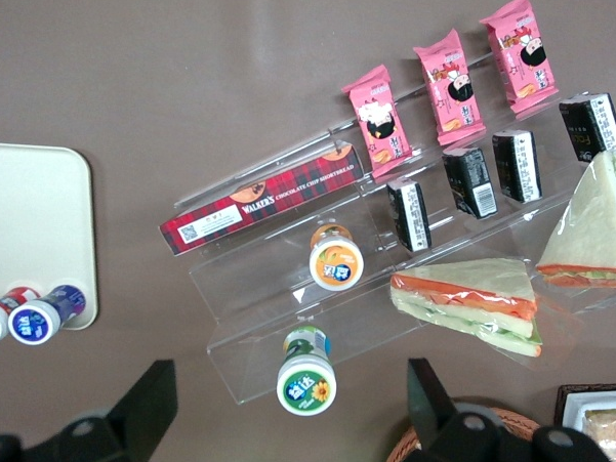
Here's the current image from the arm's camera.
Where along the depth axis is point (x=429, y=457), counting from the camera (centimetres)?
About 7.6 centimetres.

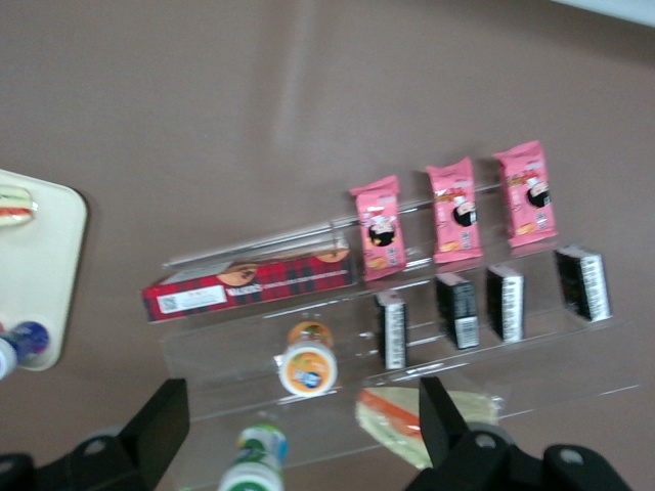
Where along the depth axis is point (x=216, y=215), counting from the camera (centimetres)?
About 53.6 centimetres.

